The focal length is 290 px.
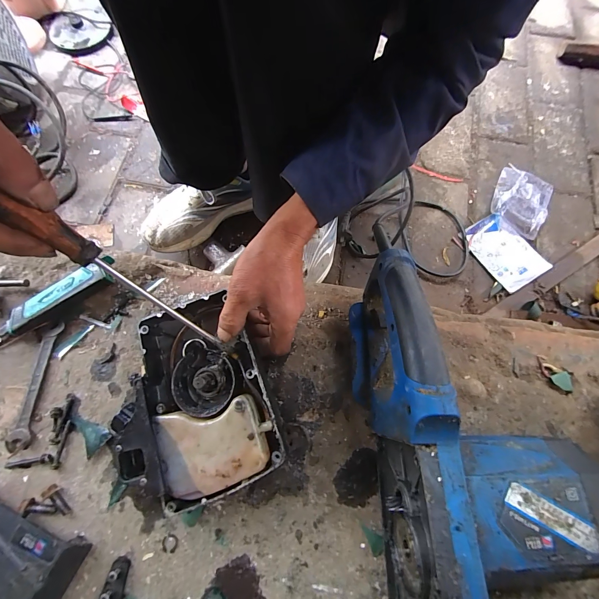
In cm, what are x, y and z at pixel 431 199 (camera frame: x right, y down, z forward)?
(28.2, -21.4, 63.1)

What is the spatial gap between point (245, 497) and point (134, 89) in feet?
2.921

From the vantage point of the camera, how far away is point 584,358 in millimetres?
383

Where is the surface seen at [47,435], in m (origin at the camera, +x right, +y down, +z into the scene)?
(-0.280, 0.151, 0.327)

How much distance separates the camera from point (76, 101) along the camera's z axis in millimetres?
716

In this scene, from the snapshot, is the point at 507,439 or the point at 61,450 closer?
the point at 507,439

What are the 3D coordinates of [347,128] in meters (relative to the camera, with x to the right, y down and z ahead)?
(0.044, -0.154, 0.267)

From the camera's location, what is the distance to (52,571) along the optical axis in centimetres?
26.9

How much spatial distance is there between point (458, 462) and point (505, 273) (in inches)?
18.73

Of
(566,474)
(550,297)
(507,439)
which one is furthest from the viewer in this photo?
(550,297)

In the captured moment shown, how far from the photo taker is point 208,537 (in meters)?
0.300

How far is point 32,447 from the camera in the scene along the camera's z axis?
0.322m

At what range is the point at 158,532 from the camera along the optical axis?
0.302 metres

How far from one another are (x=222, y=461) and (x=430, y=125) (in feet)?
1.213

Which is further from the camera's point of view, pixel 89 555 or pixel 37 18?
pixel 37 18

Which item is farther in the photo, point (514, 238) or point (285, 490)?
point (514, 238)

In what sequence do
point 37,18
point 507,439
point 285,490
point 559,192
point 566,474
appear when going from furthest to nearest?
point 37,18, point 559,192, point 285,490, point 507,439, point 566,474

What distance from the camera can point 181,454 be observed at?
28.9 centimetres

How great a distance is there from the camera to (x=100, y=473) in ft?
1.041

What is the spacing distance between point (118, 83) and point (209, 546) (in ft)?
3.170

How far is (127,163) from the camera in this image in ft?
2.146

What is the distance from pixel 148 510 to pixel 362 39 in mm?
481

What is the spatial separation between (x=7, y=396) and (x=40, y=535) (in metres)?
0.152
